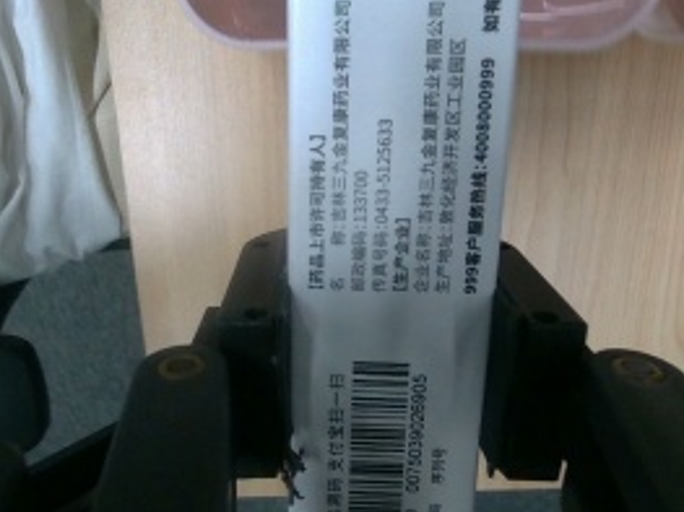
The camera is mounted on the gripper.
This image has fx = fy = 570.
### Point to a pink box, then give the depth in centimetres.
(x=573, y=6), 30 centimeters

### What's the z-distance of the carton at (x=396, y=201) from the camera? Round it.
8 centimeters.

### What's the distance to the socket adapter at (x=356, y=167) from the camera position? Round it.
Not found.

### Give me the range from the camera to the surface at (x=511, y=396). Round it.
8 centimeters.

